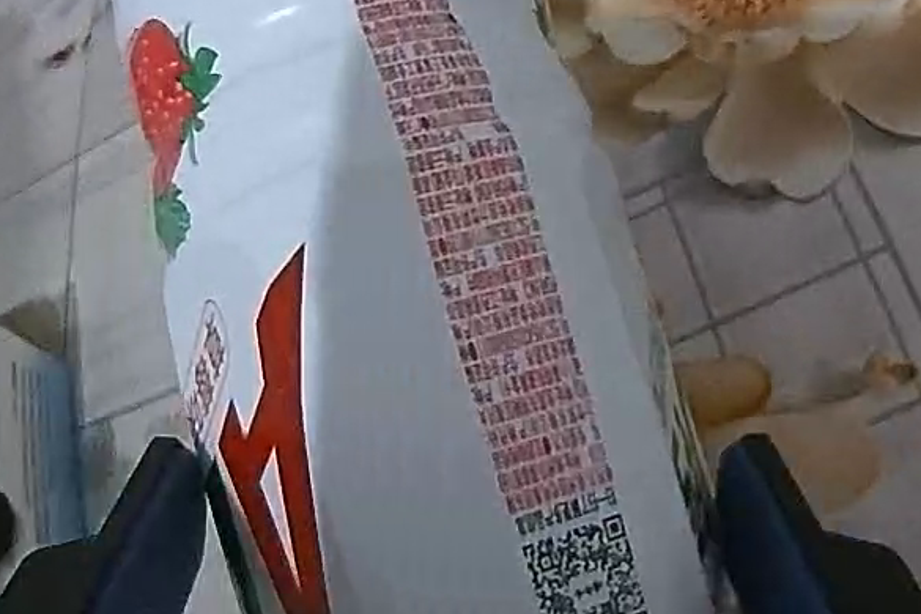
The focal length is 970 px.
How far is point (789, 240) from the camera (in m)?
0.145
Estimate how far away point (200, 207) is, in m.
0.102
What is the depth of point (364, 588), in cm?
8.8
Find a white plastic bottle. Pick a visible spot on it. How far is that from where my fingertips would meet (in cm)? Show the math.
Where the fingertips would meet: at (480, 488), depth ≈ 12.9 cm
White plastic bottle: at (430, 402), depth ≈ 9.1 cm
Forward = object depth − fingertip depth = 9.1 − 12.9 = -3.8 cm
Right of the fingertips ≈ -0.5 cm
Down from the fingertips ≈ -1.9 cm
Straight-line distance = √(forward² + right² + down²) = √((-3.8)² + (-0.5)² + (-1.9)²) = 4.3 cm
